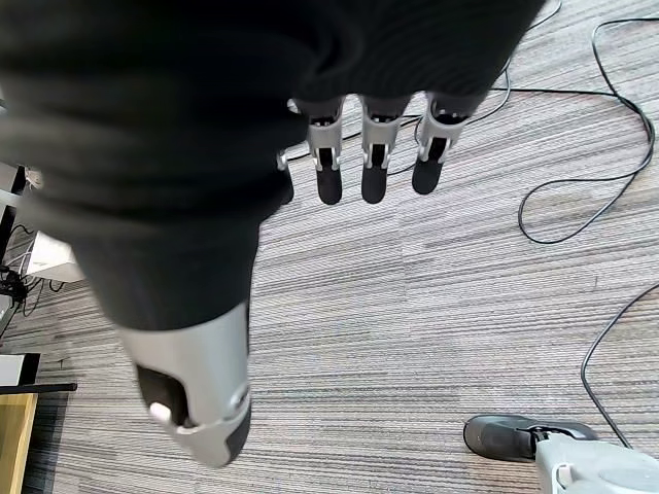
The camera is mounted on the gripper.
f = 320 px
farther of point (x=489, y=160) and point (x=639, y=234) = Point (x=489, y=160).
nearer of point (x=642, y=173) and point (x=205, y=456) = Point (x=205, y=456).
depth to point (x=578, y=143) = 61 centimetres.
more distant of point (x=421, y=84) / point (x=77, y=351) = Point (x=77, y=351).
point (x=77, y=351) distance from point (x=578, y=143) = 153 centimetres.
